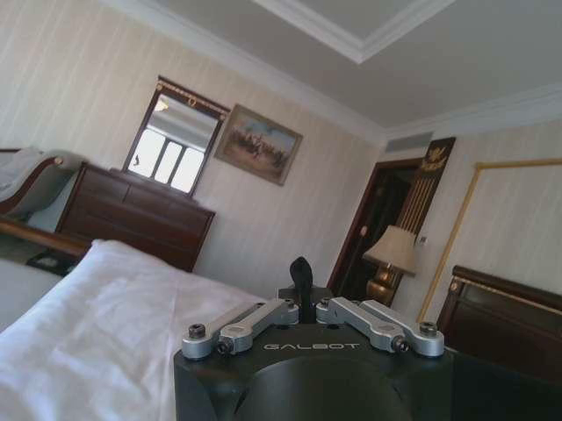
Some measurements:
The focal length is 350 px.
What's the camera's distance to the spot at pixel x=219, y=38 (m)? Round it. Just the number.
3.4
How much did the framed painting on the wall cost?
The photo doesn't show the painting's price, so I can't tell.
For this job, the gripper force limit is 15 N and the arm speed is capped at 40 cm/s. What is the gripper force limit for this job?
The gripper force limit is 15 N.
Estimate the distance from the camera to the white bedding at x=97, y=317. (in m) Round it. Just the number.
0.8
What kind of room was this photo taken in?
A bedroom, possibly in a hotel
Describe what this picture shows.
A tilted view past a black and silver gripper shows white bedding, dark wooden furniture, a mirror and a framed painting on a pale striped wall, and a lamp near a dark doorway.
